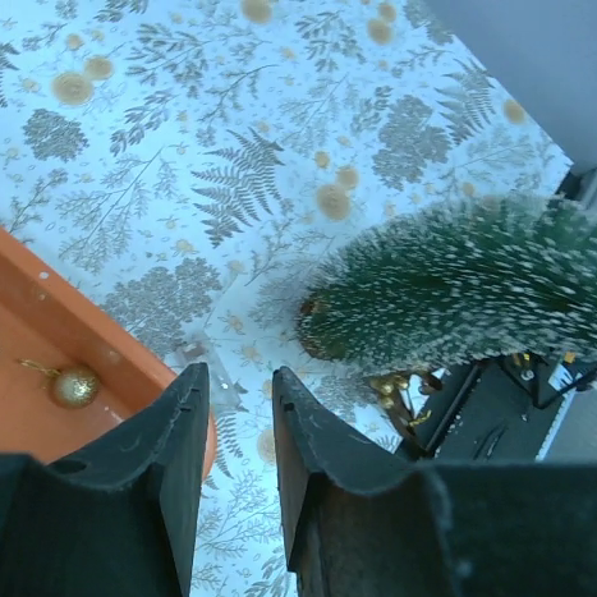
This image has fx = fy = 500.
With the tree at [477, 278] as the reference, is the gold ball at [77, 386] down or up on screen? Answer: down
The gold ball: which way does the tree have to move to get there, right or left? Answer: left
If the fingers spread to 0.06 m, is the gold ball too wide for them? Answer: no
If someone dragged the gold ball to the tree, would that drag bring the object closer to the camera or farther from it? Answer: closer
